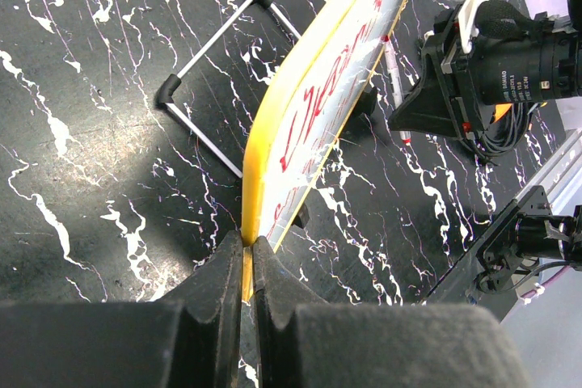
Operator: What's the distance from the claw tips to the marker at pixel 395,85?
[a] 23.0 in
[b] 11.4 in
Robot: b
